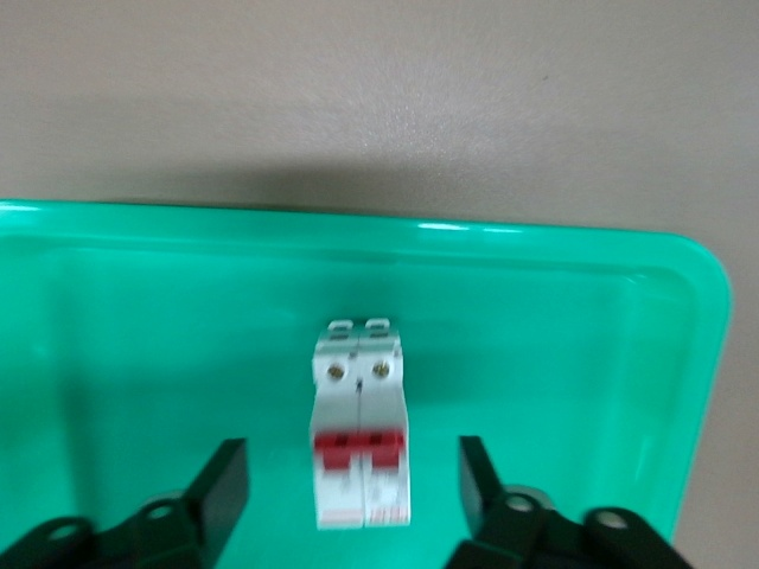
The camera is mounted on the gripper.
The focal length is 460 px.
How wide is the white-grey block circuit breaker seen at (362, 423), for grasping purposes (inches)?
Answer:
1.4
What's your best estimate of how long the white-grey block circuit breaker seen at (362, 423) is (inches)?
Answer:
3.3
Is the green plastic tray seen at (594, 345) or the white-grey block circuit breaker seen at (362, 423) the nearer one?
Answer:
white-grey block circuit breaker
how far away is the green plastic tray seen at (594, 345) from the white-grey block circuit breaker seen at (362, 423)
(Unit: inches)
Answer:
5.2
